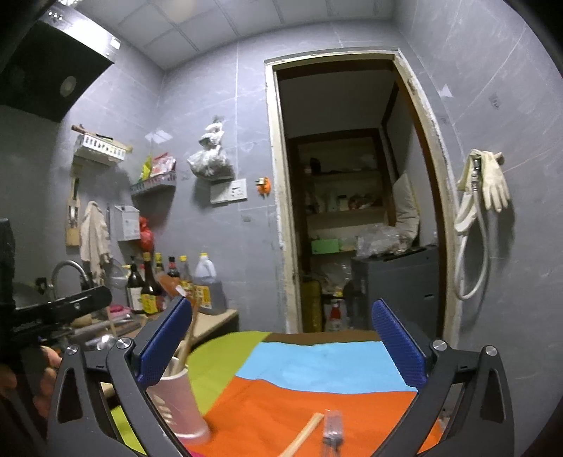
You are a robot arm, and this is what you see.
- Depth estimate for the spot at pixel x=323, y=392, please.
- 29.1 cm
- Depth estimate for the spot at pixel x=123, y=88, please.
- 76.3 cm
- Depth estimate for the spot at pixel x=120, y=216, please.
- 80.2 cm
